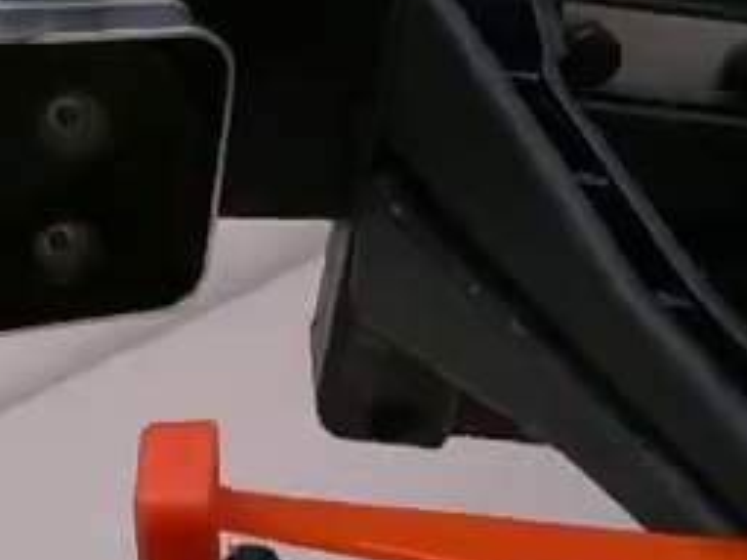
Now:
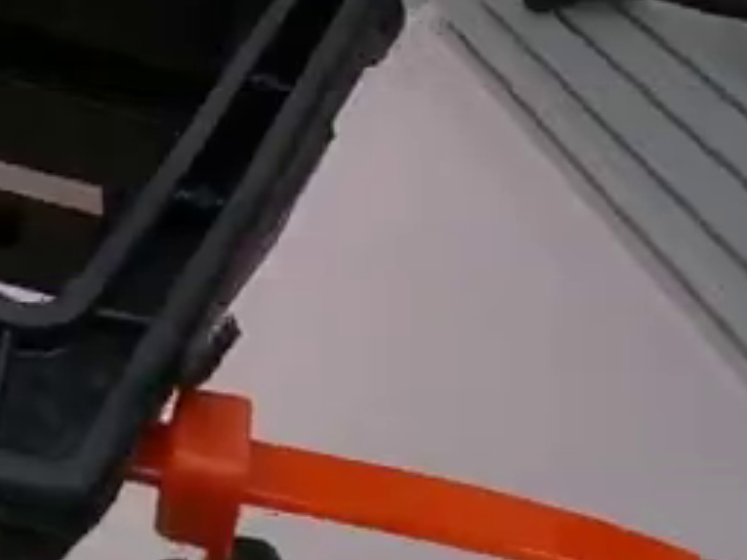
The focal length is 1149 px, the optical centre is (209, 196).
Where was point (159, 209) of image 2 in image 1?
moved
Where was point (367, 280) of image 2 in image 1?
hidden
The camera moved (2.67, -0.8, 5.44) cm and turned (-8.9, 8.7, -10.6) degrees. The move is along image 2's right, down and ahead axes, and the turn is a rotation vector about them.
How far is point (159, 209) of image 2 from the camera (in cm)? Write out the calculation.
In image 1: it moved, so can't triangulate
Depth by eye ≈ 8.9 cm
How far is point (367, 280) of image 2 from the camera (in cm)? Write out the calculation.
In image 1: hidden, so can't triangulate
Depth by eye ≈ 68.2 cm
